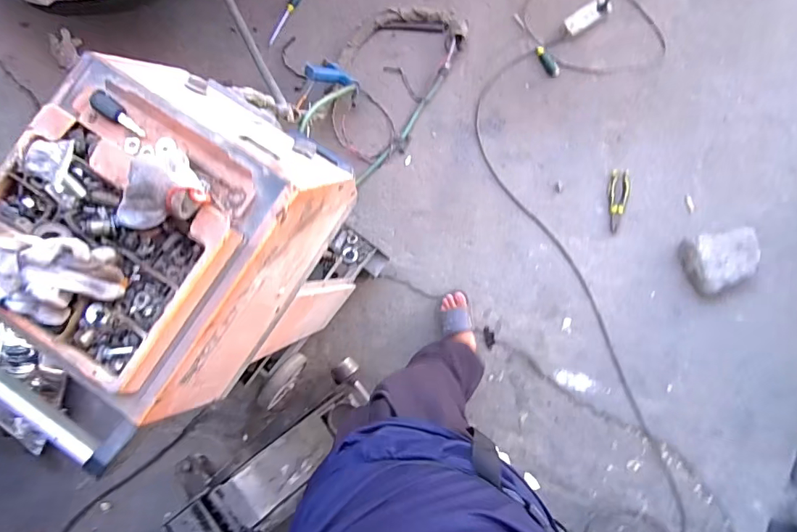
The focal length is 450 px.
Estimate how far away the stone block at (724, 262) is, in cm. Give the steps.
Opposite edges: (682, 267), (759, 244)
Physical size ≈ 24.6 cm
Apparent size = √((759 - 682)² + (267 - 244)²) = 80 px
Depth = focal length · physical size / apparent size = 450 · 24.6 / 80 = 138.4 cm
